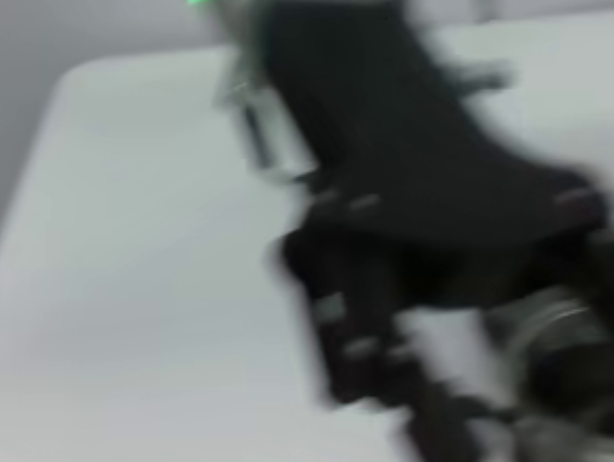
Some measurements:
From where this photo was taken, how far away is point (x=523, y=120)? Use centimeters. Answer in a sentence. Relative to the camera, point (x=523, y=120) sits at a depth of 65 centimeters.
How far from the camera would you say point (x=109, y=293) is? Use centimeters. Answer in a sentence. The camera sees point (x=109, y=293) at a depth of 55 centimeters.
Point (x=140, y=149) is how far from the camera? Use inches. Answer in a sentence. The estimated depth of point (x=140, y=149) from the camera is 26 inches.
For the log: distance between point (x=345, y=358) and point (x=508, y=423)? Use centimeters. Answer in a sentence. The 3D distance between point (x=345, y=358) and point (x=508, y=423) comes to 8 centimeters.
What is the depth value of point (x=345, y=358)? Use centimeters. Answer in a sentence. Point (x=345, y=358) lies at roughly 34 centimeters from the camera.
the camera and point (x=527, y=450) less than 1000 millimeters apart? Yes
